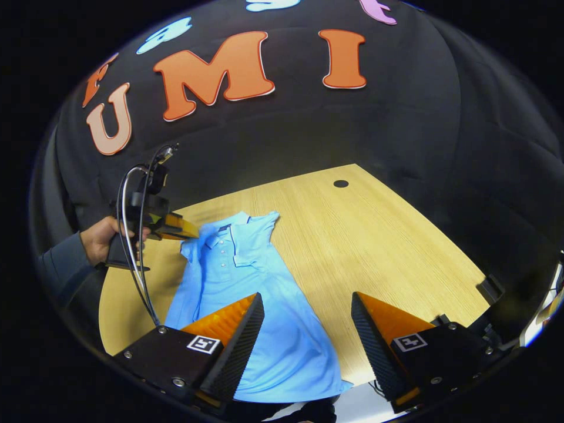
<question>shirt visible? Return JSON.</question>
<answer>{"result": true}</answer>
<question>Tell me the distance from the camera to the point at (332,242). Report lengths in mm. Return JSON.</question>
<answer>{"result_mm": 398}</answer>
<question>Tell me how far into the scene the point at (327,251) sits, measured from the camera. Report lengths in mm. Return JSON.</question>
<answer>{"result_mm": 379}</answer>
